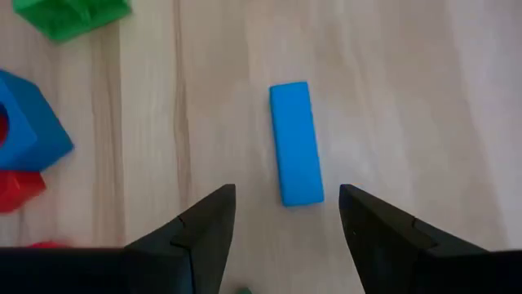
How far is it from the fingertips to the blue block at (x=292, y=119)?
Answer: From the fingertips, the distance to the blue block at (x=292, y=119) comes to 0.066 metres.
